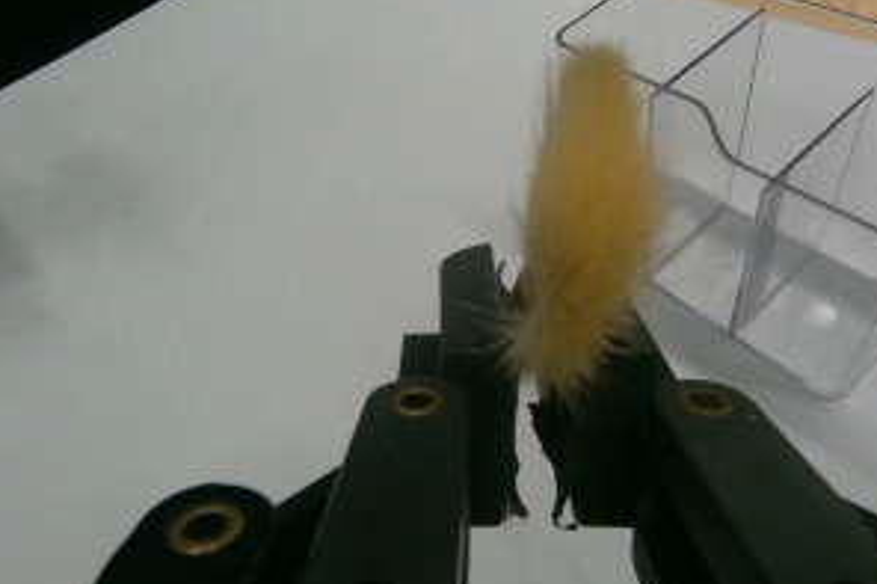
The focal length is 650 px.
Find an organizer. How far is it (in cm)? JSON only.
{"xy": [839, 125], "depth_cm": 19.8}
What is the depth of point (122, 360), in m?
0.30
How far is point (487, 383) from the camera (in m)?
0.08
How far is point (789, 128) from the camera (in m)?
0.24
